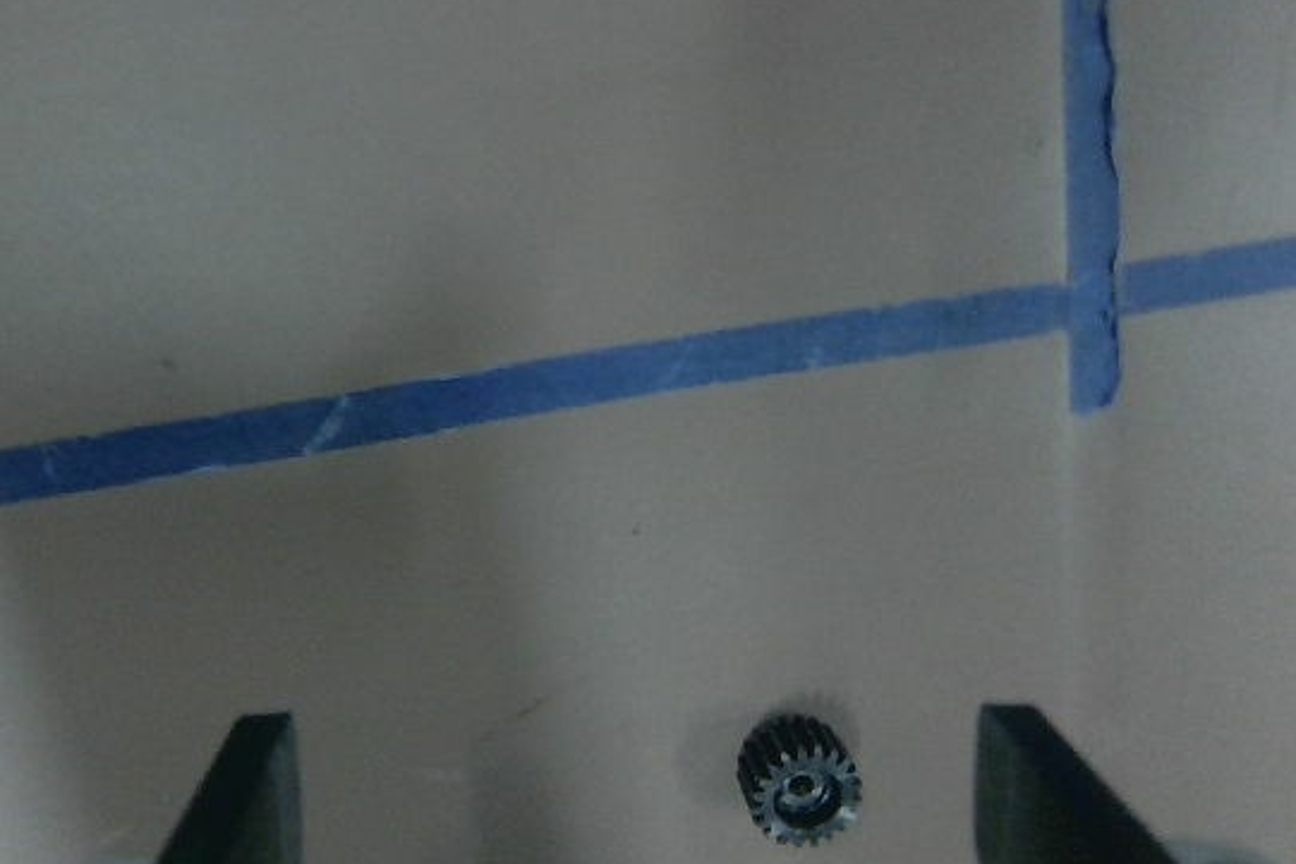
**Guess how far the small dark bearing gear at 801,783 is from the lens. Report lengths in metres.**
Roughly 0.216 metres.

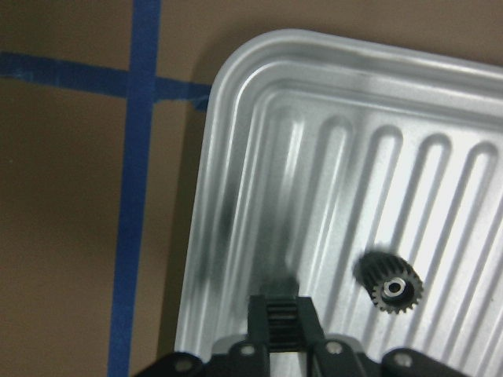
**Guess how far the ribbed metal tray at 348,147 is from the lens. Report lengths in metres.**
Roughly 0.144 metres.

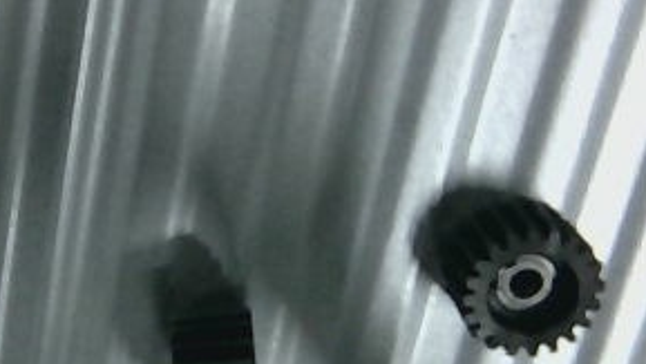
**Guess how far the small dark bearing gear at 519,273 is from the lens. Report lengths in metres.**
Roughly 0.154 metres.

